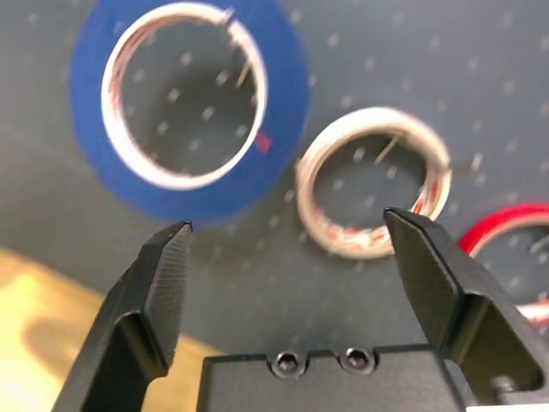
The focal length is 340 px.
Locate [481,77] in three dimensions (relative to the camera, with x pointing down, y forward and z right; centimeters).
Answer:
(-9.0, 23.4, 14.8)

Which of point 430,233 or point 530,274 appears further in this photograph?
point 530,274

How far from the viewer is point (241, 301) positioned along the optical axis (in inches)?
14.04

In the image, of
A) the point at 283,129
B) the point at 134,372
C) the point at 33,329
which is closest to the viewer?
the point at 134,372

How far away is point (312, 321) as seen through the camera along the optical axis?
362mm

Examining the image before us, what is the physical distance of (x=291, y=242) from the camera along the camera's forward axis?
315 millimetres

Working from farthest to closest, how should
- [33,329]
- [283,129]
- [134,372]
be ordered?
1. [33,329]
2. [283,129]
3. [134,372]

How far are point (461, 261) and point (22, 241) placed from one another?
383mm

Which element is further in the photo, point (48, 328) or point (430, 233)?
point (48, 328)

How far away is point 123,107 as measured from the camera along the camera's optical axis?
0.880 feet

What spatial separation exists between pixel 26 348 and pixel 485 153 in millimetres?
401

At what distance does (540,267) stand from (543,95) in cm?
16.4

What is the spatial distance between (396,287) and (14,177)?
1.234 ft

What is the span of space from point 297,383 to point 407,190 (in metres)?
0.248

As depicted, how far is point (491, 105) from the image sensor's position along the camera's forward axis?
242 mm

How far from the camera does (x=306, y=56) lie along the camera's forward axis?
23.7cm

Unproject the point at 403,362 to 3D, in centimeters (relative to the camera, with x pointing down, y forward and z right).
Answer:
(2.9, 6.3, 2.5)

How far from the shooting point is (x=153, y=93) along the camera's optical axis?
260mm

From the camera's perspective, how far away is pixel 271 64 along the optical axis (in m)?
0.188

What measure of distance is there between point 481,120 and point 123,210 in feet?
1.017

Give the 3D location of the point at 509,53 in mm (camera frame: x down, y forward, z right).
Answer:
(-103, 225, 161)

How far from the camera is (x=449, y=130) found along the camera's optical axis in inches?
9.98

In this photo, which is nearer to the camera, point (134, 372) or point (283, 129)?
point (134, 372)
